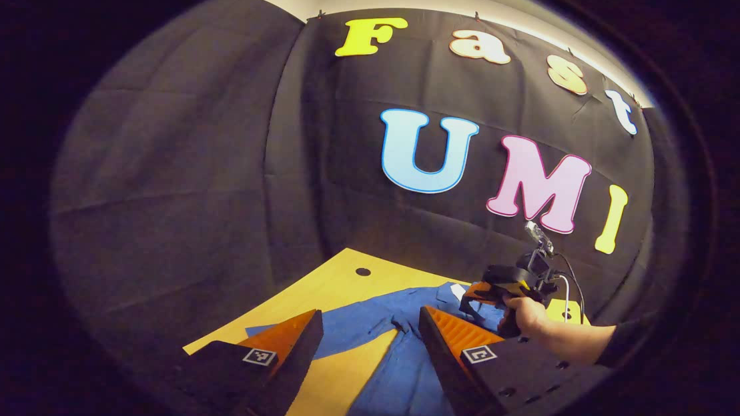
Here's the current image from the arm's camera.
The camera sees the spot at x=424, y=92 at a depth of 24.4 inches.
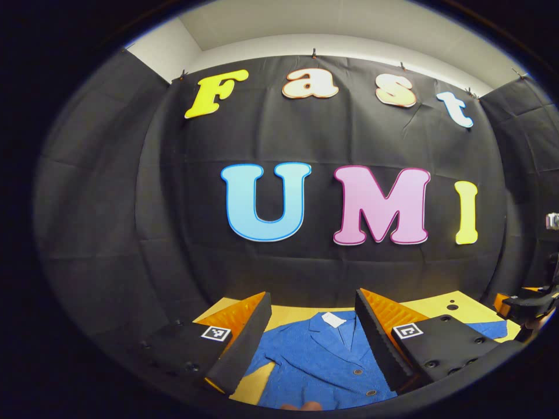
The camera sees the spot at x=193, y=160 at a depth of 26.6 inches.
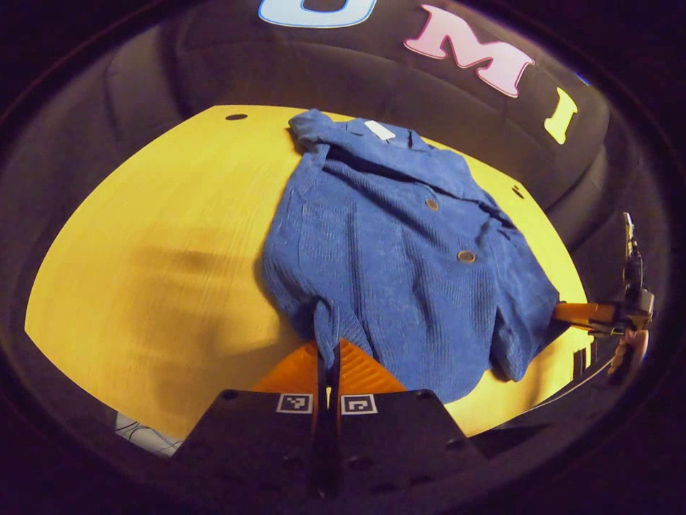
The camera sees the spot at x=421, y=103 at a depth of 16.1 inches.
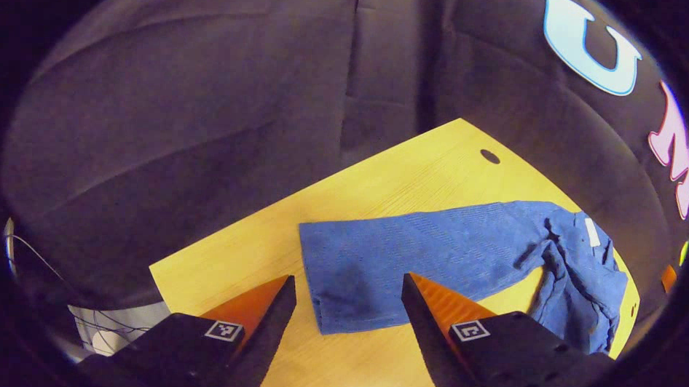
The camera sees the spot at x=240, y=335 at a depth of 2.7 inches.
